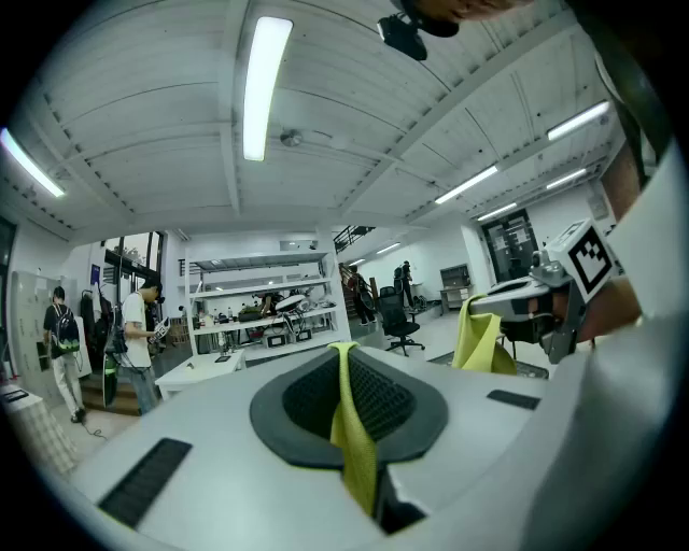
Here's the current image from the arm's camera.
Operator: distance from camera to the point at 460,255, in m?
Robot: ~3.983 m
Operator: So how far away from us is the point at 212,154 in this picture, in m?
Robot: ~1.233 m
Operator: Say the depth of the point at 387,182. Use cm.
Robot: ~249.2 cm
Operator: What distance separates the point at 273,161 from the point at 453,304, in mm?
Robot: ~5308 mm
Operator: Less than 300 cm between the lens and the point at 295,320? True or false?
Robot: True
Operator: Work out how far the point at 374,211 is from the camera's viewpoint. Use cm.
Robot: ~349.0 cm
